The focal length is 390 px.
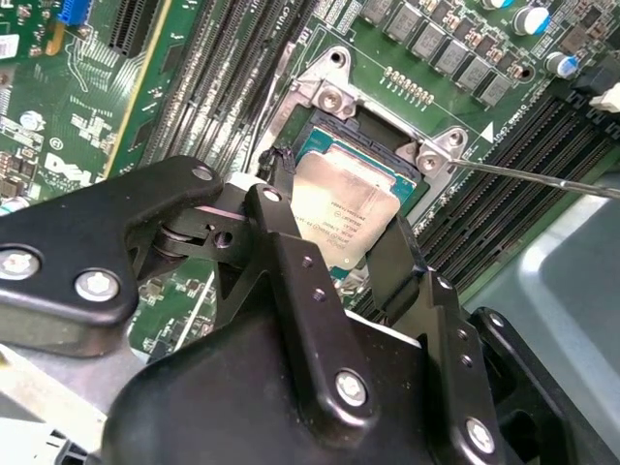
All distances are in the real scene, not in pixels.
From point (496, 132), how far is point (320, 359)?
12.8 cm

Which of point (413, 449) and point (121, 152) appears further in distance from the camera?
point (121, 152)

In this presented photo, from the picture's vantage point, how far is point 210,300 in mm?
202

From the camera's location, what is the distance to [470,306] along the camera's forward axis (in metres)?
0.192

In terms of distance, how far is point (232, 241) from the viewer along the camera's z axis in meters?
0.108

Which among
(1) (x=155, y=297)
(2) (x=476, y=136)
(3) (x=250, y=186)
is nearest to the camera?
(3) (x=250, y=186)

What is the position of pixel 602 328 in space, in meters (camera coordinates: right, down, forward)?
(0.104, 0.035, 0.135)

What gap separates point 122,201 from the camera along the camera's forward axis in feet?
0.269

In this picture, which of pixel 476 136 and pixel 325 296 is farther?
pixel 476 136

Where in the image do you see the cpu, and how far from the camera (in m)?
(341, 215), 0.151 m

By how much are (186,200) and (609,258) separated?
156mm

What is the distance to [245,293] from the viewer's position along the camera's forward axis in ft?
0.315

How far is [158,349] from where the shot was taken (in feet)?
0.721

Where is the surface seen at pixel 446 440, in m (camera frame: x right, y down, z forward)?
(0.024, 0.037, 0.067)

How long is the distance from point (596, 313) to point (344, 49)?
0.134m

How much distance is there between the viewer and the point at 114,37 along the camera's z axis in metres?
0.129

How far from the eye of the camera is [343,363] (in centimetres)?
6.7

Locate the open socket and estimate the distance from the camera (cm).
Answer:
(366,129), 15.1 cm

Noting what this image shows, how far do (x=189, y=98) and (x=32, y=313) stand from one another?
0.361 feet
